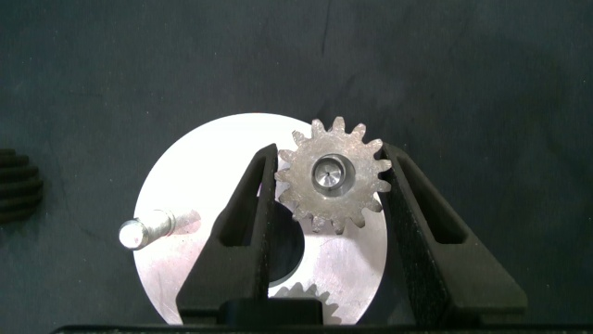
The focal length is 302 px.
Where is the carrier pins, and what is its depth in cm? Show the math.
Pixel: (157, 226)
Edges: (120, 242), (172, 216)
Size in the image = √((172 - 120)² + (242 - 216)²) = 58 px
Real size ≈ 2.9 cm
Depth = focal length × real size / size in the image = 302 × 2.9 / 58 = 15.1 cm
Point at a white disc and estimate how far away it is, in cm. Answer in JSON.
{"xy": [167, 269], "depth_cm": 16.6}
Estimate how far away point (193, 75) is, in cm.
16.2
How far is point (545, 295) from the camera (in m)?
0.162
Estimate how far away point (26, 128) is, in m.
0.169
